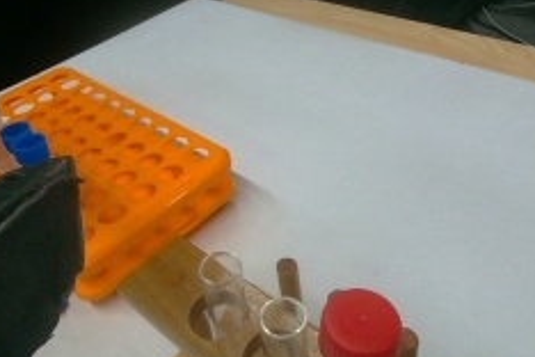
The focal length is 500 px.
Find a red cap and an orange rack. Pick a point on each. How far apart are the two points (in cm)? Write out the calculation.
Red cap: at (362, 328), depth ≈ 12.4 cm
Orange rack: at (152, 170), depth ≈ 32.7 cm
Gap across the image ≈ 10.6 cm
Depth gap = 32.7 − 12.4 = 20.3 cm
Distance = √(gap across the image² + depth gap²) = √(10.6² + 20.3²) = 22.9 cm
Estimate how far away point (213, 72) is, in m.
0.520
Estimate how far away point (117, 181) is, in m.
0.327
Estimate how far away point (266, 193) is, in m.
0.363
